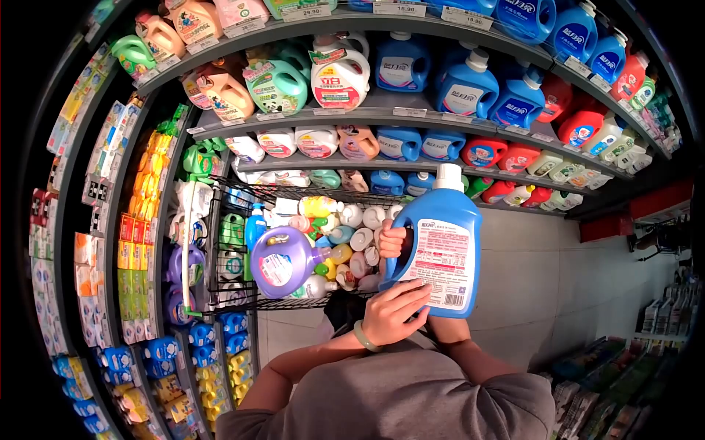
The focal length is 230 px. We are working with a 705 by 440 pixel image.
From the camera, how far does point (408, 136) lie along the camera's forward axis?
0.867 metres

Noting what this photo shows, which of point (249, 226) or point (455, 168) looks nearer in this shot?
point (455, 168)

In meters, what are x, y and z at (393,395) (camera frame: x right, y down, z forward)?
(0.034, 0.205, 0.209)

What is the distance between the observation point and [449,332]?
0.397 m

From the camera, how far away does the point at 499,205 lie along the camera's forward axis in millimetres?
1473

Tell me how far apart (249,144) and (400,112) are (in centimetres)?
71.4

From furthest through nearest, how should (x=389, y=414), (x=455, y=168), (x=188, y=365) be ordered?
(x=188, y=365) > (x=455, y=168) > (x=389, y=414)

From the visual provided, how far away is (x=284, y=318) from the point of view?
1.493 metres

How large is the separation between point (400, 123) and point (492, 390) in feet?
2.608

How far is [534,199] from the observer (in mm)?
1279

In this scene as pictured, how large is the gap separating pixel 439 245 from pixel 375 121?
1.889ft

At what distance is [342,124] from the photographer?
0.826 m

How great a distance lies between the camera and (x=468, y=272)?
337mm

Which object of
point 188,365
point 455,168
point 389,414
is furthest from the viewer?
point 188,365

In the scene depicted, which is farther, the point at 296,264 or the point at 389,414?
the point at 296,264

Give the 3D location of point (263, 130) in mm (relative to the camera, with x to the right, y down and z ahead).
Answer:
(-452, -416, 874)

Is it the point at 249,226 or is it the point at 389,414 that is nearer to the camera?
the point at 389,414

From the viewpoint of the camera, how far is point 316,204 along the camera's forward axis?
0.807 metres

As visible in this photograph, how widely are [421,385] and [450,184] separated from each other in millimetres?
324

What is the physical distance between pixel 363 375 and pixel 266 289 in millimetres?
607

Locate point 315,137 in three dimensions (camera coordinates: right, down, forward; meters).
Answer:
(-0.220, -0.383, 0.945)

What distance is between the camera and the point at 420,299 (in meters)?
0.331

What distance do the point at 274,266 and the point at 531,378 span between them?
0.775 m
